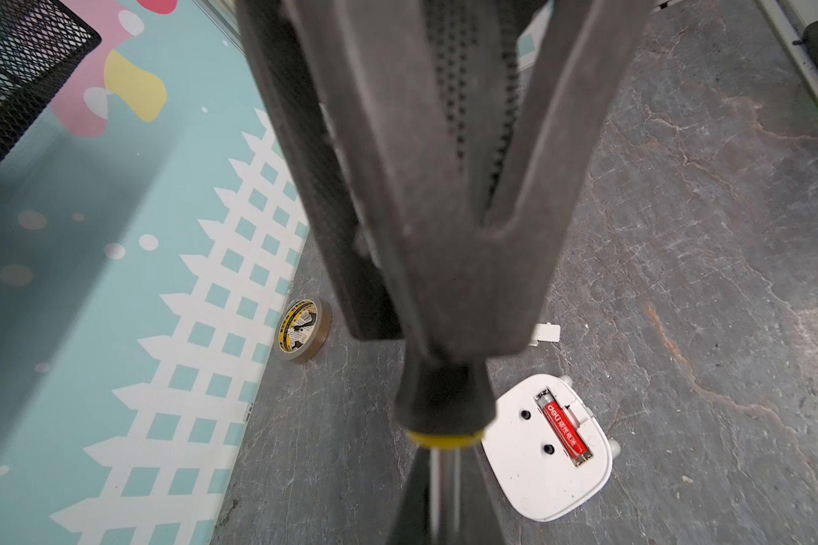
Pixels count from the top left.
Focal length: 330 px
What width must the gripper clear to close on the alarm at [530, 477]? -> Roughly 9.1 centimetres.
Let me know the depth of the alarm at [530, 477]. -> It's 25.4 centimetres away.
